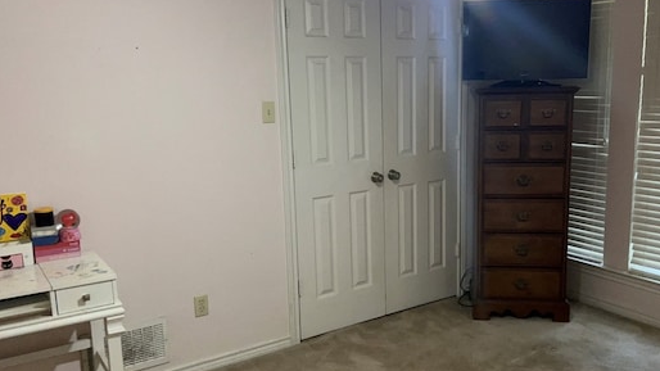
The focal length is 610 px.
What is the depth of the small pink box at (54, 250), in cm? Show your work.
Edge pixels: (34, 255), (81, 246)
True size ≈ 18.9 cm
Size in the image = √((81 − 34)² + (255 − 246)²) = 48 px
Depth = focal length × true size ÷ size in the image = 610 × 18.9 ÷ 48 = 240.2 cm
